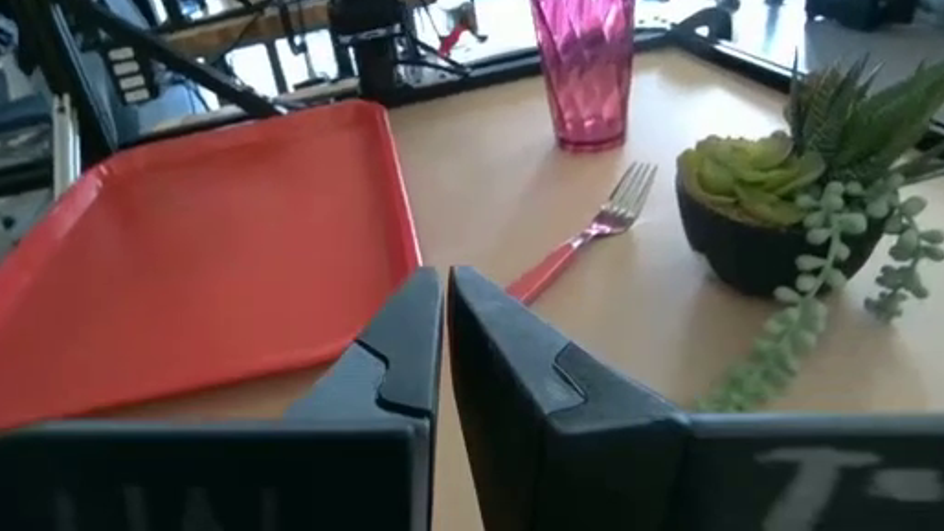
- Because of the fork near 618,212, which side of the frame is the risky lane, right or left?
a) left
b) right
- b
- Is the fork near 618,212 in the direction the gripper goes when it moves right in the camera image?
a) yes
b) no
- a
